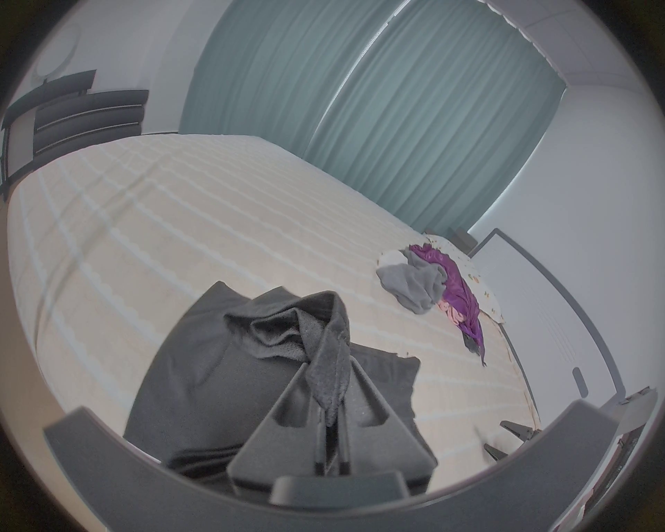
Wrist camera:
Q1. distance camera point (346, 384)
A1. 0.06 m

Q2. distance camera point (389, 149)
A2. 1.27 m

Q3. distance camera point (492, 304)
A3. 0.79 m

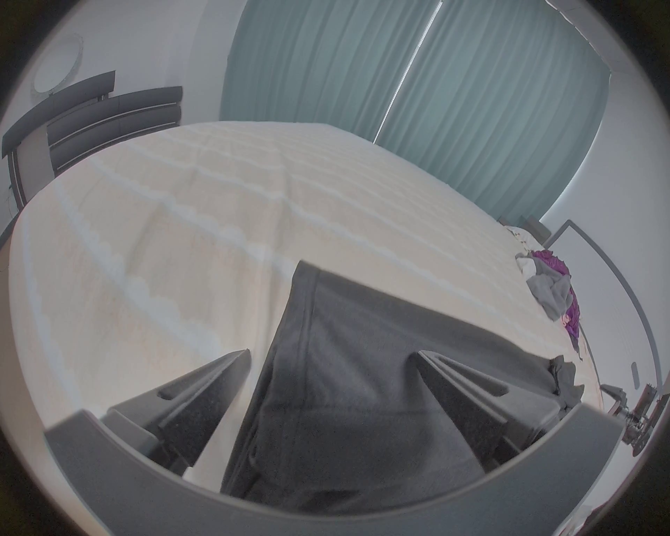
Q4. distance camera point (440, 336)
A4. 0.13 m

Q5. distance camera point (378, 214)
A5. 0.25 m

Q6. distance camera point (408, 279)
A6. 0.17 m

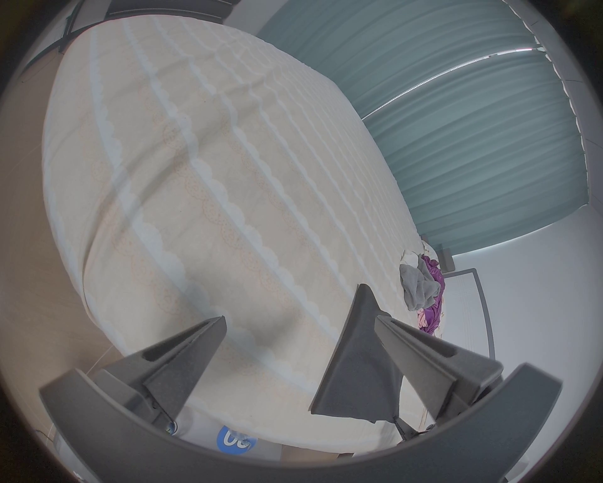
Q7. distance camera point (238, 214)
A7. 0.16 m

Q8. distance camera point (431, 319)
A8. 0.56 m

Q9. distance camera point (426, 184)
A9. 1.23 m

